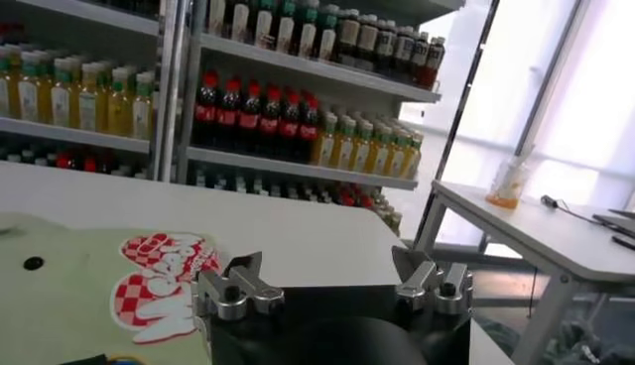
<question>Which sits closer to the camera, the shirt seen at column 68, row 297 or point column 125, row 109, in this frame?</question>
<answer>the shirt seen at column 68, row 297</answer>
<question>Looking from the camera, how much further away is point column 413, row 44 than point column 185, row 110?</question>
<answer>about 16.1 cm</answer>
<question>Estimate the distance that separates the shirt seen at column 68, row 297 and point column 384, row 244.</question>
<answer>about 42.9 cm</answer>
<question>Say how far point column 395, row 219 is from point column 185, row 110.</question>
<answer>about 88.5 cm</answer>
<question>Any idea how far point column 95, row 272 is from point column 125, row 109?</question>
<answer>about 84.8 cm</answer>
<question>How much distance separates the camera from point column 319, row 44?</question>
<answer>about 113.3 cm</answer>
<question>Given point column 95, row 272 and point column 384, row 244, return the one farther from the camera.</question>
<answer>point column 384, row 244</answer>
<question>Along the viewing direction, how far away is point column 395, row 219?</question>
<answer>about 135.5 cm</answer>
